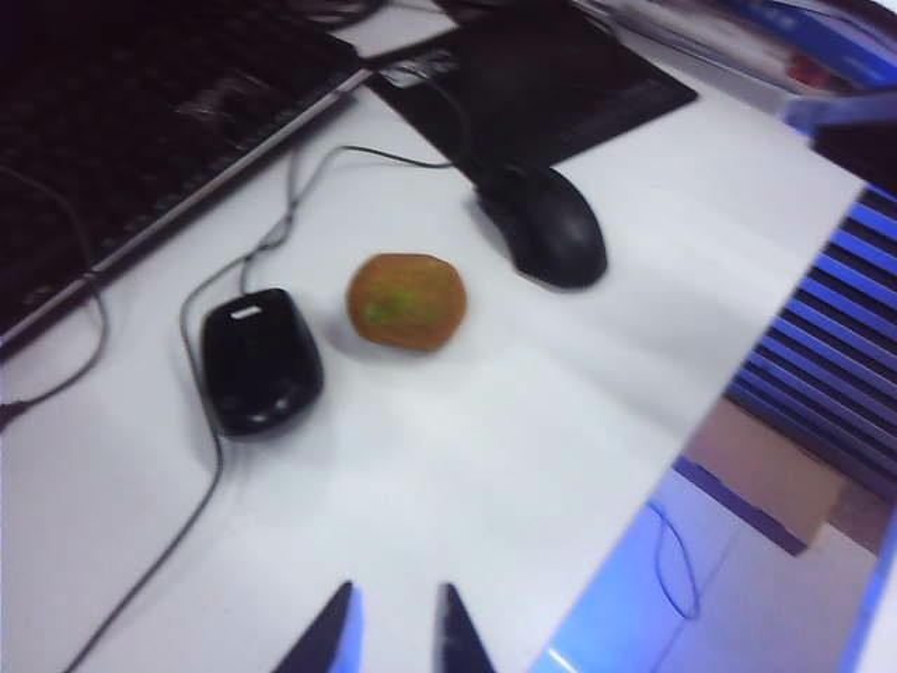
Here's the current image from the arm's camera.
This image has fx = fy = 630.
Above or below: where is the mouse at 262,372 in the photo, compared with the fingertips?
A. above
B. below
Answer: A
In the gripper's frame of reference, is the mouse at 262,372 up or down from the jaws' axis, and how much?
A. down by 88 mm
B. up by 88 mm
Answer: A
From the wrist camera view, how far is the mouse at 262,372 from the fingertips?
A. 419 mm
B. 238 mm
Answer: B
